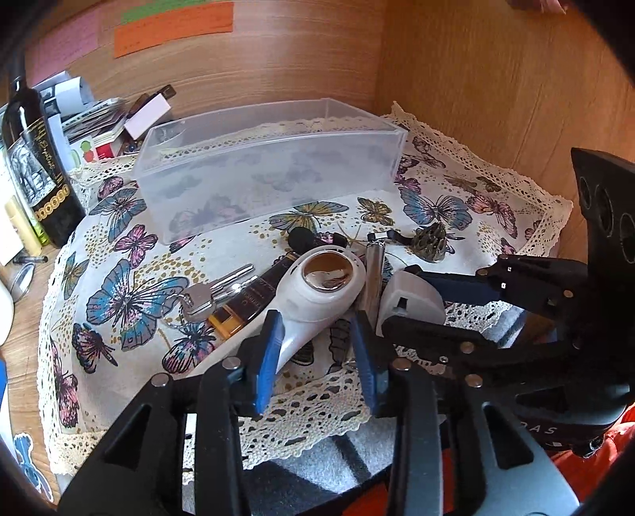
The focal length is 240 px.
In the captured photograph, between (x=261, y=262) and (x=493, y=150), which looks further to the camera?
(x=493, y=150)

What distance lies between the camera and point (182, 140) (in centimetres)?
27.0

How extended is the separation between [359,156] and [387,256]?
0.101m

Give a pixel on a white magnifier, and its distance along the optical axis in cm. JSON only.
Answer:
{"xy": [322, 290], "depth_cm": 12.9}

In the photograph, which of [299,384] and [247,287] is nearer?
[299,384]

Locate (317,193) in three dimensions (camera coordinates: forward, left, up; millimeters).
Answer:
(231, 0, 60)

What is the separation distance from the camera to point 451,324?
0.150 m

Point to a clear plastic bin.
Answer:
(274, 167)

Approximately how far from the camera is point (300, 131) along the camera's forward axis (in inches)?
14.71

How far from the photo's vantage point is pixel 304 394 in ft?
0.379

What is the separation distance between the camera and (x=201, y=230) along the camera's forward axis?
0.639 feet

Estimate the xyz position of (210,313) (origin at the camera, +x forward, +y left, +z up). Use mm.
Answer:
(146, 71, -38)

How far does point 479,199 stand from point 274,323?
29.8 cm

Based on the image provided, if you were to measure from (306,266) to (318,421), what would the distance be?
0.086 m

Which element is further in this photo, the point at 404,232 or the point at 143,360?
the point at 404,232

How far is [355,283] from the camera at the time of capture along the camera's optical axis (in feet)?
0.447

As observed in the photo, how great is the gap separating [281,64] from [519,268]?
1.525 ft

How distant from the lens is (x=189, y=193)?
164mm

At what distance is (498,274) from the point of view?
12.1 centimetres
